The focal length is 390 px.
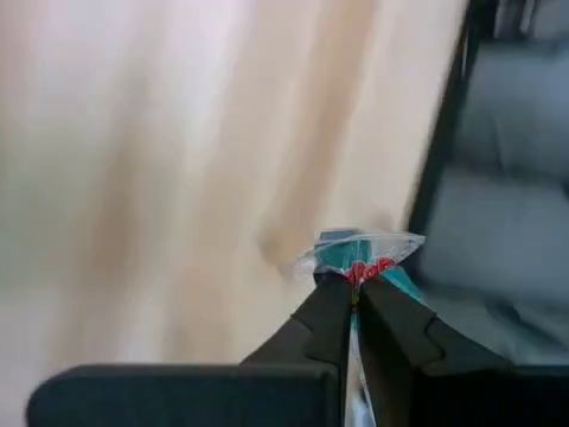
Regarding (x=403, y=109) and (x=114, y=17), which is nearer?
(x=114, y=17)

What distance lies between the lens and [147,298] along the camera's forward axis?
0.22 metres

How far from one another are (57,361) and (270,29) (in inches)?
8.25

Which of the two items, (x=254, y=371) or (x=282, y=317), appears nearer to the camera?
(x=254, y=371)

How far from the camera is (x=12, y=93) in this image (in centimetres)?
18.5

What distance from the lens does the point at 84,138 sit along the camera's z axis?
0.642 feet

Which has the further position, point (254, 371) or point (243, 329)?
point (243, 329)

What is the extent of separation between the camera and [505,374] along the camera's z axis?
0.111ft

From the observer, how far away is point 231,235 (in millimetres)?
224

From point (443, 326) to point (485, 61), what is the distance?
0.25m

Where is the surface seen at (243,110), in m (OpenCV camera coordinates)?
(-0.022, -0.057, 0.216)

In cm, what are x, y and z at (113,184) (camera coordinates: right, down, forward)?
(-8.6, -1.5, 20.2)

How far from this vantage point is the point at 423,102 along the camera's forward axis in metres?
0.25

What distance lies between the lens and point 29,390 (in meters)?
0.21

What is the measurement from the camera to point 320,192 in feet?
0.78

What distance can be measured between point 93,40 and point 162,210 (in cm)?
8.7

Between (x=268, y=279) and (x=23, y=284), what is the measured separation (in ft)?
0.41
